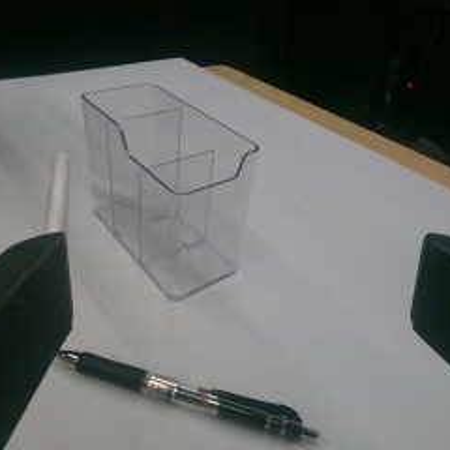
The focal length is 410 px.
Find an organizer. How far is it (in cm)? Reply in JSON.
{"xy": [171, 235], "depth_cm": 23.9}
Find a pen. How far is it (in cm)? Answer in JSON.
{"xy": [265, 417], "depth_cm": 20.5}
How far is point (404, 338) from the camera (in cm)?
26.4
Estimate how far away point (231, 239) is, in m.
0.274
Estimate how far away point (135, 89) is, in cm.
31.2
